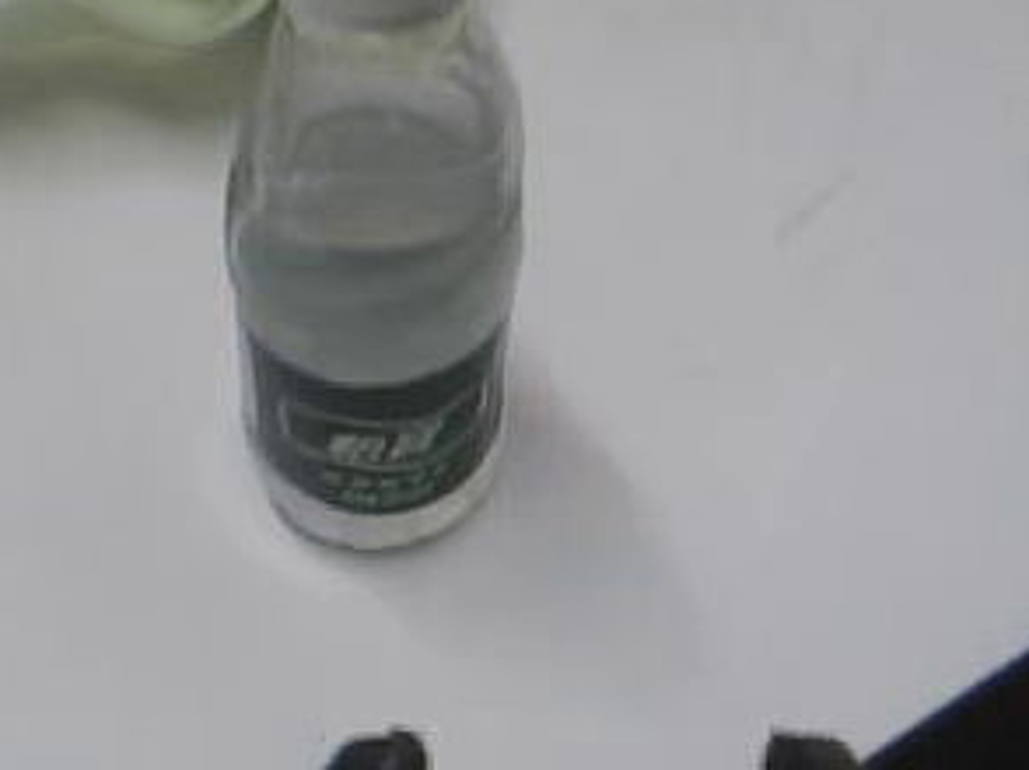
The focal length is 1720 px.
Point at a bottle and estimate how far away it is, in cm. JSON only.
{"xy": [376, 180], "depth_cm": 27.7}
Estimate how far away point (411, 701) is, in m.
0.36
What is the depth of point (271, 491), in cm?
36.9
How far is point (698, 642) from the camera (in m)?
0.37
